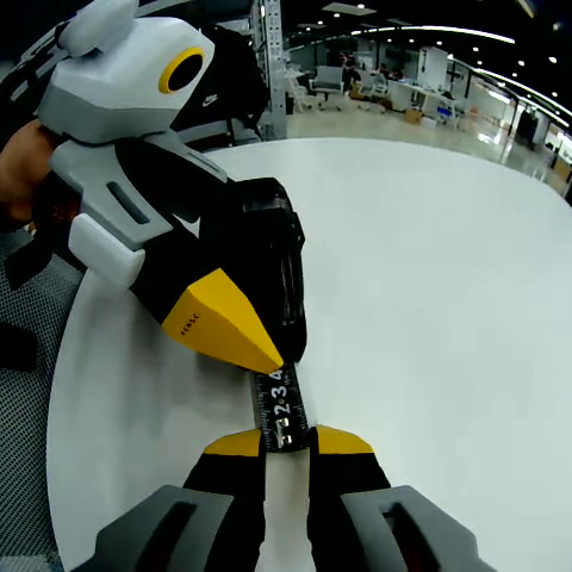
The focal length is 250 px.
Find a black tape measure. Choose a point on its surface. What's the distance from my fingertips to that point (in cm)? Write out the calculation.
Where the fingertips would meet: pixel (296, 418), depth ≈ 12.5 cm
Black tape measure: pixel (284, 426), depth ≈ 10.7 cm
Forward = object depth − fingertip depth = 10.7 − 12.5 = -1.8 cm
Right of the fingertips ≈ -0.6 cm
Down from the fingertips ≈ -0.5 cm
Total distance = √(forward² + right² + down²) = √((-1.8)² + (-0.6)² + (-0.5)²) = 2.0 cm
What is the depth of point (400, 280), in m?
0.183
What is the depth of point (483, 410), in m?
0.122
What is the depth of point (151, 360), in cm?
15.3
